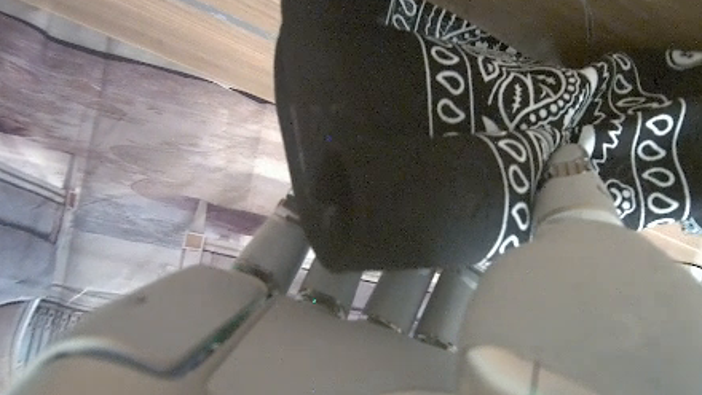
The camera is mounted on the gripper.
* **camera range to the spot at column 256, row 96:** 23.6 inches.
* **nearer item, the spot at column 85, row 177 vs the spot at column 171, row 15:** The spot at column 171, row 15.
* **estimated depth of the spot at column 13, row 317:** 22.5 inches.
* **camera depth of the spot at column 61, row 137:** 23.2 inches.
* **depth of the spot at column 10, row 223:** 22.2 inches.
